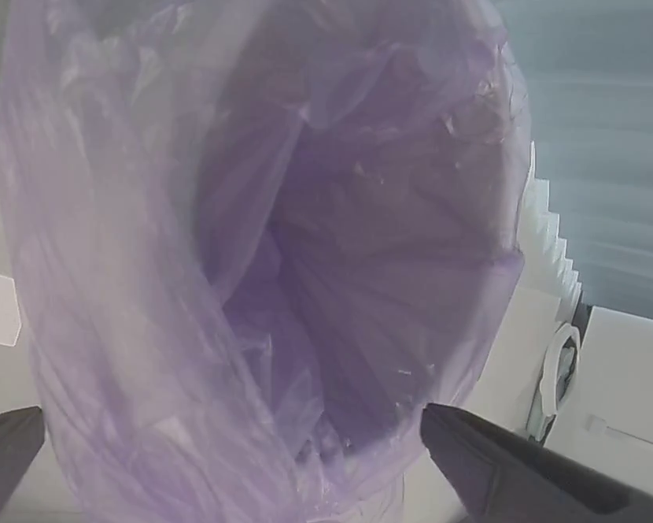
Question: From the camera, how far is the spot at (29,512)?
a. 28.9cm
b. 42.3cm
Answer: a. 28.9cm

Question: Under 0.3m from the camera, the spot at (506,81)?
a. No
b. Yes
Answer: b. Yes

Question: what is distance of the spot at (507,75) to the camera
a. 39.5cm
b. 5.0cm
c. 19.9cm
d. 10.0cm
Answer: c. 19.9cm

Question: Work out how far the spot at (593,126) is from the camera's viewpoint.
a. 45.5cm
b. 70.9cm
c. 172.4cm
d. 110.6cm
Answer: b. 70.9cm

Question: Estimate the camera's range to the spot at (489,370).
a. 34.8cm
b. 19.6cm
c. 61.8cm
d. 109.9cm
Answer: d. 109.9cm

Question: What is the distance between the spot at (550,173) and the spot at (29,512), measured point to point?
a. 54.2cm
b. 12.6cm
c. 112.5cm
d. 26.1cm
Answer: c. 112.5cm

